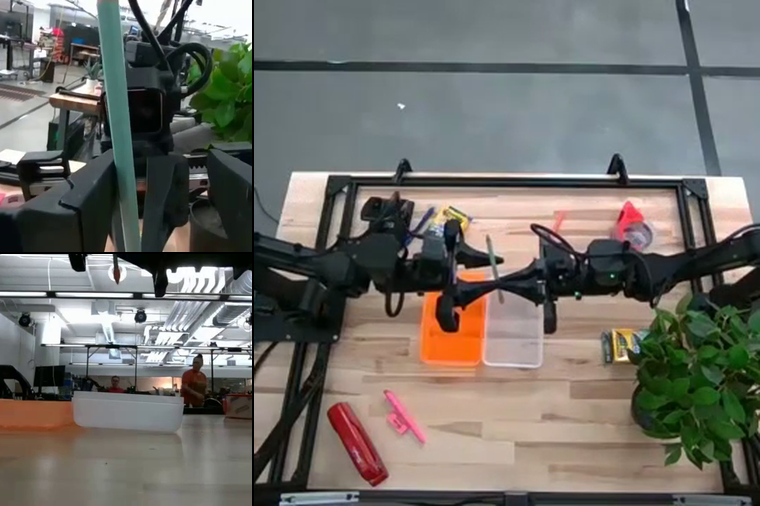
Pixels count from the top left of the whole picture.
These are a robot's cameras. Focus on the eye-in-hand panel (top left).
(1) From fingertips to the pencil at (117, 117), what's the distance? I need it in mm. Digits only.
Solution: 37
